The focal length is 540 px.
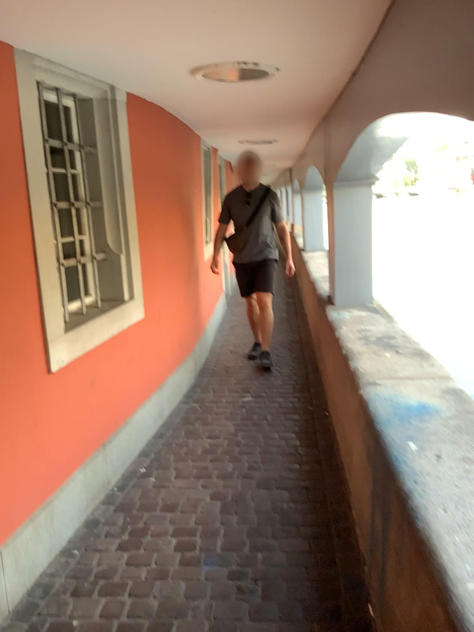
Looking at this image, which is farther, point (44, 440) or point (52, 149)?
point (52, 149)

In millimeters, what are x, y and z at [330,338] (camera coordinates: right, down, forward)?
(575, 136, 3375)

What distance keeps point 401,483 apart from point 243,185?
10.9 feet

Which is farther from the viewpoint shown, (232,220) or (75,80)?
(232,220)

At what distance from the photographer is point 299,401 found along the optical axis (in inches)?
149

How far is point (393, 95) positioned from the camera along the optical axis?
1571 mm

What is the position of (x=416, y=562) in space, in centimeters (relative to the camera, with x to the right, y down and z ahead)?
(42, 58, 128)

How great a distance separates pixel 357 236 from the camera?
3.77 m

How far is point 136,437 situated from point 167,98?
1897mm

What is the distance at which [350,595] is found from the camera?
195 cm

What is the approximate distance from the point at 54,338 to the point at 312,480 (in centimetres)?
143

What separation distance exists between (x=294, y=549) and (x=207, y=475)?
2.39ft

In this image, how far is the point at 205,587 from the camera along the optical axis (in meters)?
2.02

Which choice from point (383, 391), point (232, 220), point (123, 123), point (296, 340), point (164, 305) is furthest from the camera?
point (296, 340)

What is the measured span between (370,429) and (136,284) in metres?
1.61

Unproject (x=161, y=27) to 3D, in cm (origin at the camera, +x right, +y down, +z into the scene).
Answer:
(-24, -92, 173)

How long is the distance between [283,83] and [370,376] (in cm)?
143

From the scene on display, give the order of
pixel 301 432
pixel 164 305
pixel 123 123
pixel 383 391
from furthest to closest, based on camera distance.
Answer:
pixel 164 305
pixel 301 432
pixel 123 123
pixel 383 391

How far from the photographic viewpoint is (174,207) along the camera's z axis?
381 centimetres

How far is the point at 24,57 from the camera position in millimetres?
2092

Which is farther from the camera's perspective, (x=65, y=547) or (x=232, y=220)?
(x=232, y=220)

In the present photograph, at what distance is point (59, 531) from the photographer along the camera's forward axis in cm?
229

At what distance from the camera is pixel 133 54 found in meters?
2.06
